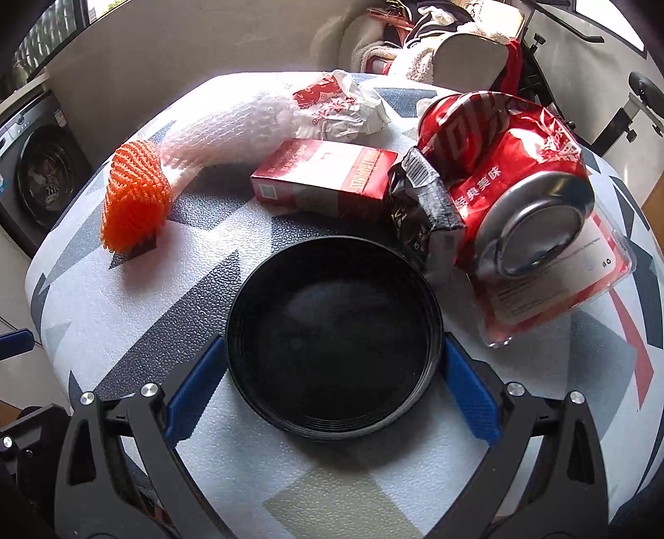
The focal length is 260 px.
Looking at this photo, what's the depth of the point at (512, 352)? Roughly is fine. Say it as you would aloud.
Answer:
Eleven centimetres
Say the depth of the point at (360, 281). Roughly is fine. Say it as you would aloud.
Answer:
Thirteen centimetres
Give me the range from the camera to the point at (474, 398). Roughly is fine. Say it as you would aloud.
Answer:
Seven centimetres
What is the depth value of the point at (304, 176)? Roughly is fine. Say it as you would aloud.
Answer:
Fifteen centimetres
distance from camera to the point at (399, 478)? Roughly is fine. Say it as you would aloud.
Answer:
Eight centimetres
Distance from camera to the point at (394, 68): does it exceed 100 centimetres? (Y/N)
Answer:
N
